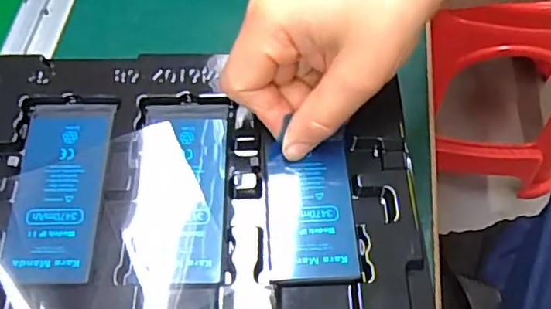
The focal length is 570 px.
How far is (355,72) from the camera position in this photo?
0.837 ft

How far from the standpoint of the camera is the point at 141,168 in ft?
0.955

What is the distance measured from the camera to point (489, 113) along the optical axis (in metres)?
1.320

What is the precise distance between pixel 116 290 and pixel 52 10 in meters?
0.325

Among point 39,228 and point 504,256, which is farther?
point 504,256

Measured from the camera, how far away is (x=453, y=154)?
1.088m

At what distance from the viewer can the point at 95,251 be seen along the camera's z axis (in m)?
0.268

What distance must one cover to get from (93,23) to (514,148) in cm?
85.3

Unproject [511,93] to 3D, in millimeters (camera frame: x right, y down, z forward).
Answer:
(535, -138, 1299)

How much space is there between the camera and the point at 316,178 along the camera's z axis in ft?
0.949

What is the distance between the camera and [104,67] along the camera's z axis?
32.6 cm

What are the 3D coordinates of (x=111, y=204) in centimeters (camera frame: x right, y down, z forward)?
(-8.0, 2.4, 28.0)

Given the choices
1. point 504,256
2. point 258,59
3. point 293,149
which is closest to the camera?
point 258,59

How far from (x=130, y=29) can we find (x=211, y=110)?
19.9cm

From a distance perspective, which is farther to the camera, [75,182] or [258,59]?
[75,182]

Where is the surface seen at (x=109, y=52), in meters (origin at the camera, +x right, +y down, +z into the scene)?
(-0.136, -0.083, 0.469)

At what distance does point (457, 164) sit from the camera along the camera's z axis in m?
1.096

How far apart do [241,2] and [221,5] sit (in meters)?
0.018

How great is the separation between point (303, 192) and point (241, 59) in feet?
0.241

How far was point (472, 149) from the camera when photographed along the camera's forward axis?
1.085 meters

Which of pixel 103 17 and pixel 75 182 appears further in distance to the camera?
pixel 103 17

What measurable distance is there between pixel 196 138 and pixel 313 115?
0.218 ft

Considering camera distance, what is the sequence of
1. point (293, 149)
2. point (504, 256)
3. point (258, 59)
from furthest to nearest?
point (504, 256)
point (293, 149)
point (258, 59)
